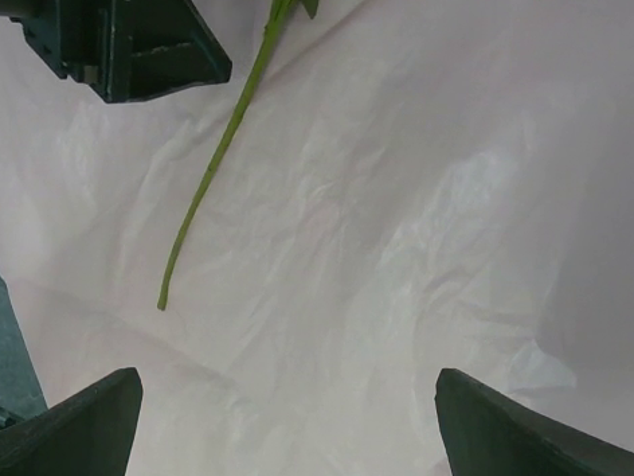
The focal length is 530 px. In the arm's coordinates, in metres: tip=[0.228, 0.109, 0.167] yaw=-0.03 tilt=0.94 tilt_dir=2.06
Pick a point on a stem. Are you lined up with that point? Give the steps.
Stem: pixel (274, 28)
Going straight down, the gripper lands at: (446, 330)
Error right in the picture ≈ -0.108 m
Error up in the picture ≈ 0.175 m
Picture right, in the arm's axes = (cos(yaw), sin(yaw)) = (cos(-0.03), sin(-0.03)) = (1.000, -0.030)
Picture up, in the arm's axes = (-sin(yaw), cos(yaw)) = (0.030, 1.000)
Move = error right × picture right + error up × picture up = -0.108 × (1.000, -0.030) + 0.175 × (0.030, 1.000) = (-0.103, 0.178) m
Target = tip + move = (0.228, 0.109) + (-0.103, 0.178) = (0.125, 0.287) m
Length of the move = √((-0.103)² + 0.178²) = 0.206 m
Lined up (within 0.02 m)? 0.206 ≥ 0.02, so no
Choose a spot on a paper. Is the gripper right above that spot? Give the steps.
Paper: pixel (472, 176)
Going straight down, the gripper lands at: (446, 330)
Error right in the picture ≈ 0.012 m
Error up in the picture ≈ 0.074 m
Picture right, in the arm's axes = (cos(yaw), sin(yaw)) = (cos(-0.03), sin(-0.03)) = (1.000, -0.030)
Picture up, in the arm's axes = (-sin(yaw), cos(yaw)) = (0.030, 1.000)
Move = error right × picture right + error up × picture up = 0.012 × (1.000, -0.030) + 0.074 × (0.030, 1.000) = (0.014, 0.074) m
Target = tip + move = (0.228, 0.109) + (0.014, 0.074) = (0.242, 0.183) m
Length of the move = √(0.014² + 0.074²) = 0.075 m
Lined up (within 0.02 m)? 0.075 ≥ 0.02, so no
